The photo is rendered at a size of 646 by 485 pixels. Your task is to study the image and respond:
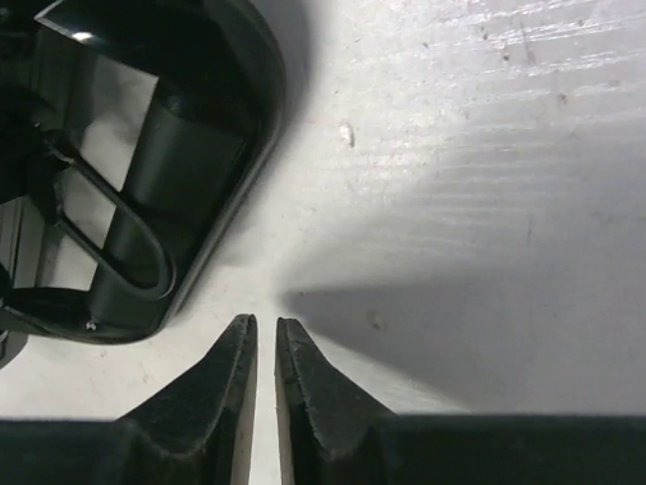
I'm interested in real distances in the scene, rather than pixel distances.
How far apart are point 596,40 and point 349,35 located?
1.72 inches

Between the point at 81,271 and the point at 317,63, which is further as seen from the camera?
the point at 81,271

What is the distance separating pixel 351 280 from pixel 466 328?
0.097 feet

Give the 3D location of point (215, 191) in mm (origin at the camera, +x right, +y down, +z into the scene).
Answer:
(-25, -12, 130)

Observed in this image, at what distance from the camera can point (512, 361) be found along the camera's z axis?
124 millimetres

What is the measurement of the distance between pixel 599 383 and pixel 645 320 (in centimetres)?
1.8

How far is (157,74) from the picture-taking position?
0.104 meters

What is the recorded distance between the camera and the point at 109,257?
14.8 centimetres

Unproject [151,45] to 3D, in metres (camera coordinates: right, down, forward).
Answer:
(-0.032, -0.036, 0.100)

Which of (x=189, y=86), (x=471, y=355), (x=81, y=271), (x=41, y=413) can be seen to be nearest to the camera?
(x=189, y=86)

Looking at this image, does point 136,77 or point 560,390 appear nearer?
point 560,390

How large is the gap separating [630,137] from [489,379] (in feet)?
0.200

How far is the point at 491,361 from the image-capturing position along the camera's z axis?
12.7cm

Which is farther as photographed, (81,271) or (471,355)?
(81,271)

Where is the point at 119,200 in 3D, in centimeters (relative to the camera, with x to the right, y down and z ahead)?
(-4.9, -1.0, 13.1)

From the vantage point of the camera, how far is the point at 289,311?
0.157 metres

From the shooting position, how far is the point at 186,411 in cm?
8.1

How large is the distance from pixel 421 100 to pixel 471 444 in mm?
86

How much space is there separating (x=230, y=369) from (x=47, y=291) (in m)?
0.105

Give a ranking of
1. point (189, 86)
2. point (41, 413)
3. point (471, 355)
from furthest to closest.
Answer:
point (41, 413), point (471, 355), point (189, 86)

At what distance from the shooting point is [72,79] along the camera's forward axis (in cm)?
15.0

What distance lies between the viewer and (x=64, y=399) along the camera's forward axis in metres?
0.290

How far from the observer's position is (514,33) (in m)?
0.095
